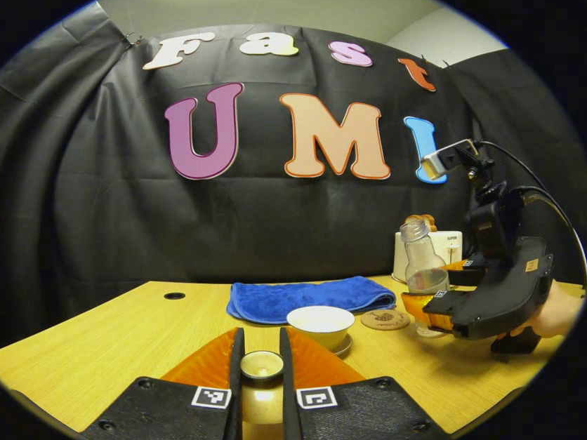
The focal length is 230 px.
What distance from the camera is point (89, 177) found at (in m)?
0.434

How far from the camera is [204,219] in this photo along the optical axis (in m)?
0.572

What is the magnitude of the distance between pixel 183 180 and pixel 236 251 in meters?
0.272

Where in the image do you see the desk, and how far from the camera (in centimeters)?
(109, 354), 14.9 centimeters

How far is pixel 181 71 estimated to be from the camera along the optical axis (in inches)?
21.83

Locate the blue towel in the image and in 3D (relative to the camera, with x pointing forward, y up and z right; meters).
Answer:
(309, 298), at (0.381, -0.160, 0.032)

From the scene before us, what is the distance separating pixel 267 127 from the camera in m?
0.593

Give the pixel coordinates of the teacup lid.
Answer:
(262, 365)

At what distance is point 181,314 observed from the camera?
332 millimetres

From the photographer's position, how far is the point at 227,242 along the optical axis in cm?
58.4

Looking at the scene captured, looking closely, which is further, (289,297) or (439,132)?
(439,132)

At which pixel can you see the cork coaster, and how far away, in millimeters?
(385,318), 321 millimeters

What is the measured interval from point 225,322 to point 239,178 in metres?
0.413

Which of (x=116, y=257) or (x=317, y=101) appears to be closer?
(x=116, y=257)

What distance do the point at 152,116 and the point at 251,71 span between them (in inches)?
14.65

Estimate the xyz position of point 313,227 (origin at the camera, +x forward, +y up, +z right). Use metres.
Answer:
(0.618, -0.022, 0.056)

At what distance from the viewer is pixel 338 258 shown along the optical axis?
637 mm

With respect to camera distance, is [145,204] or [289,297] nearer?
[289,297]

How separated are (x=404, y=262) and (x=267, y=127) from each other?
0.584 meters

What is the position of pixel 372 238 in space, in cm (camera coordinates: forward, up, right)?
(64.8, -6.2, 24.0)

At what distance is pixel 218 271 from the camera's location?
58.8 centimetres
